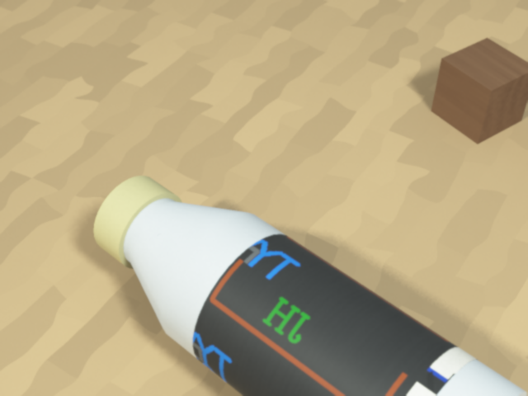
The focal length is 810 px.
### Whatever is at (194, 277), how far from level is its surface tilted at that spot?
~39°

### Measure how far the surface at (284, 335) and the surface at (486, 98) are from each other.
~164 millimetres

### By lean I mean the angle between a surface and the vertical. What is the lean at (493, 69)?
~90°

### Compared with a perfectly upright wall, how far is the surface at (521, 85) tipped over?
~0°

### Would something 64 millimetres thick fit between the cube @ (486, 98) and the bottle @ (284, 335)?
Yes

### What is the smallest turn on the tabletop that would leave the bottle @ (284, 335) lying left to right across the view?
~42°

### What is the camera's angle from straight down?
~46°

